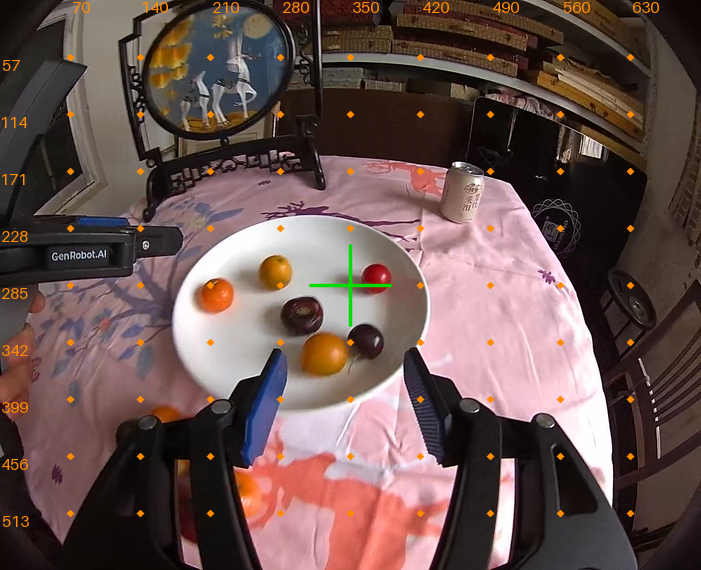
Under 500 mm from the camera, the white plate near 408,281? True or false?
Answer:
true
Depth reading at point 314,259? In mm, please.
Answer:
About 325 mm.
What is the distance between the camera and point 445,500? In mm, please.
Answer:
Looks like 144 mm.
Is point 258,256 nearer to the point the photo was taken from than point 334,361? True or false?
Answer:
false
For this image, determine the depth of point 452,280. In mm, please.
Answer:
Roughly 306 mm.
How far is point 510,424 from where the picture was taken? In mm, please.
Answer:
About 68 mm.
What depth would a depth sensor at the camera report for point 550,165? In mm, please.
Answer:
793 mm or so.
